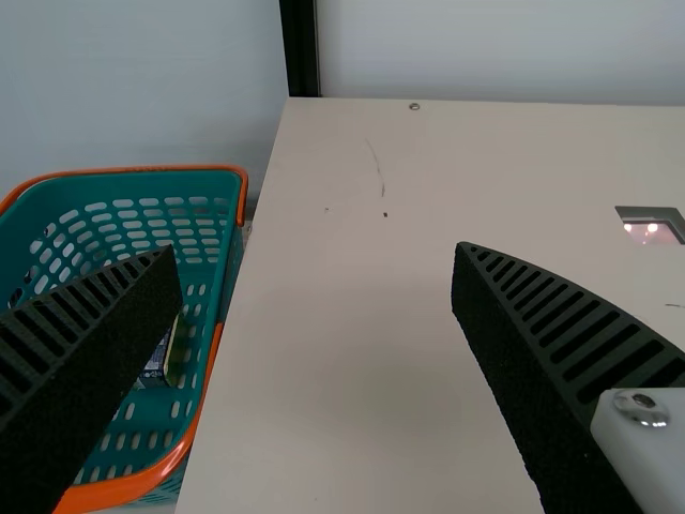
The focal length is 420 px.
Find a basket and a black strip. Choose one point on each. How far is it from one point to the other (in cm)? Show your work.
Basket: pixel (70, 224), depth ≈ 54.5 cm
Black strip: pixel (298, 66), depth ≈ 53.5 cm
Difference across the image ≈ 36.3 cm
Depth difference = 54.5 − 53.5 = 1.0 cm
Total distance = √(difference across the image² + depth difference²) = √(36.3² + 1.0²) = 36.3 cm
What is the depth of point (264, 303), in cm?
34.2
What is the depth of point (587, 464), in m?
0.066
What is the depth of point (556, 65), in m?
0.551
